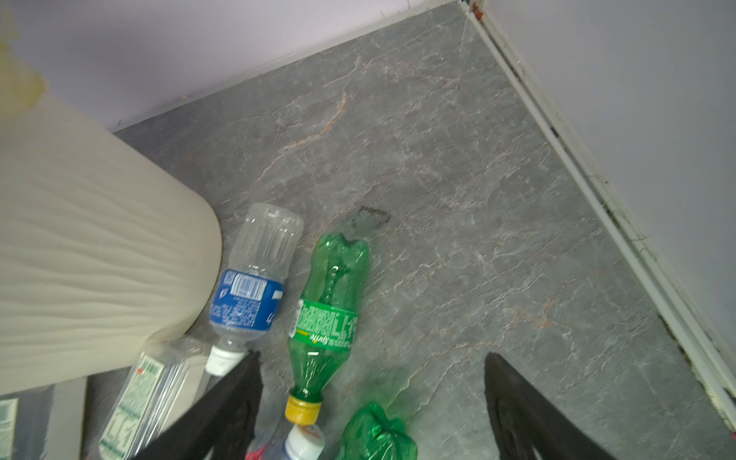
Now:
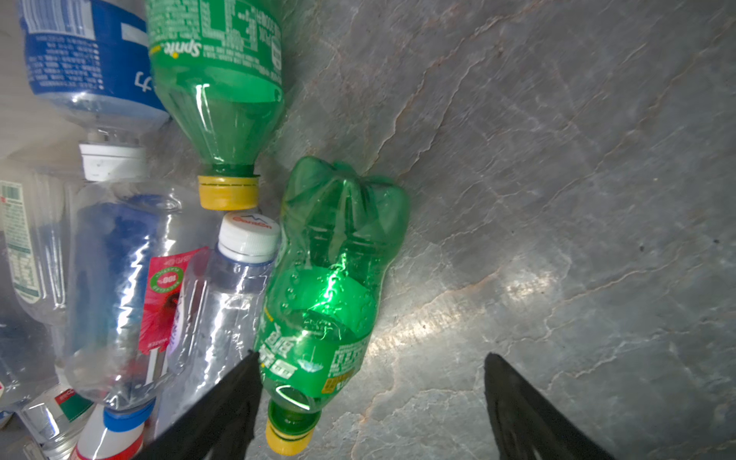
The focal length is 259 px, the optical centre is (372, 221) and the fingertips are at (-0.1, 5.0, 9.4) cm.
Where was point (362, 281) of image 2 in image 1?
out of view
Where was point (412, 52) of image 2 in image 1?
[423, 344]
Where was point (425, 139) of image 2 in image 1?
[425, 397]
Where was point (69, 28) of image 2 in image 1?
[252, 295]
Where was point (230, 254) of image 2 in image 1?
[292, 455]
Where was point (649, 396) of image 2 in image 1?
out of view
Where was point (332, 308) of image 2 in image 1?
out of view
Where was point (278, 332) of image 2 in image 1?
out of view
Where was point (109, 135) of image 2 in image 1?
[231, 344]
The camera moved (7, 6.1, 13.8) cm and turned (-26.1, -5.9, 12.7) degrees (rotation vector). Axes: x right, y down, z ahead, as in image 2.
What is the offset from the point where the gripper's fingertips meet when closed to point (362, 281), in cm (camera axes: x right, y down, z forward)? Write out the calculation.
Same point in image 1: out of view, so can't triangulate
Depth by eye ≈ 11.7 cm
Right of the camera = (x - centre x) · depth / focal length = (362 - 372) · 11.7 / 259 = -0.5 cm
Down from the camera = (y - centre y) · depth / focal length = (281 - 221) · 11.7 / 259 = 2.7 cm
From the fingertips = (right, down, depth) - fingertips = (-0.5, 2.7, 11.7) - (-0.1, 5.0, 9.4) = (-0.4, -2.3, 2.3) cm
Between the fingers? no
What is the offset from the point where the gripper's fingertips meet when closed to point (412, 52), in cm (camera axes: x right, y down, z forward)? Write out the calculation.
Same point in image 1: (423, 344)
Lens distortion: small, but non-square pixels can throw off triangulation
Depth by eye ≈ 14.2 cm
Right of the camera ≈ 2.2 cm
Down from the camera ≈ -8.7 cm
From the fingertips = (right, down, depth) - fingertips = (2.2, -8.7, 14.2) - (-0.1, 5.0, 9.4) = (2.3, -13.7, 4.8) cm
Between the fingers? no
